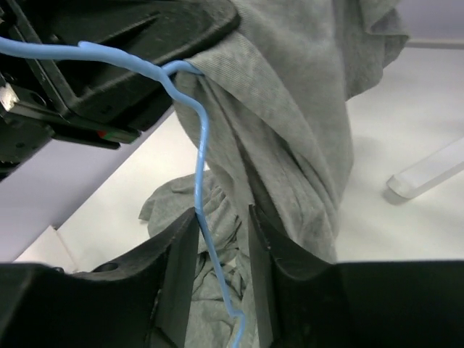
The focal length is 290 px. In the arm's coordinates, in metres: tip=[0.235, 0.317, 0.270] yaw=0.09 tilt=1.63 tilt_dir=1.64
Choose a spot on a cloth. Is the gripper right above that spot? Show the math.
Cloth: at (292, 68)
Spot straight below the gripper: (317, 335)
Offset right in the image ≈ 0.054 m (as if seen from straight overhead; perspective puts the point's pixel left of the landing spot)
Offset up in the image ≈ 0.063 m
Image right, in the arm's axes = (cos(yaw), sin(yaw)) = (cos(0.09), sin(0.09)) = (0.996, 0.090)
Image up, in the arm's axes = (-sin(yaw), cos(yaw)) = (-0.090, 0.996)
Move = offset right * image right + offset up * image up = 0.054 * (0.996, 0.090) + 0.063 * (-0.090, 0.996) = (0.048, 0.068) m
New position = tip + move = (0.235, 0.317) + (0.048, 0.068) = (0.283, 0.385) m
Length of the move = sqrt(0.048^2 + 0.068^2) = 0.083 m
Lined up (within 0.02 m)? 0.083 >= 0.02, so no
